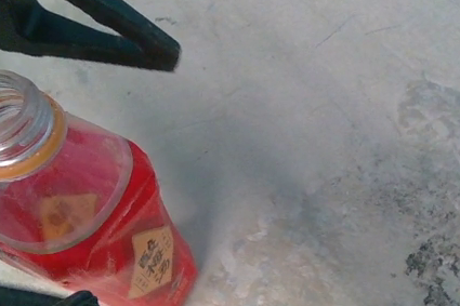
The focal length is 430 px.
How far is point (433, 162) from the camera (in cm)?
36.6
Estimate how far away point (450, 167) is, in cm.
36.5
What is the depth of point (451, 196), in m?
0.352
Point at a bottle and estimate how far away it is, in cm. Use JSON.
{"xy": [65, 207], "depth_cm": 14.1}
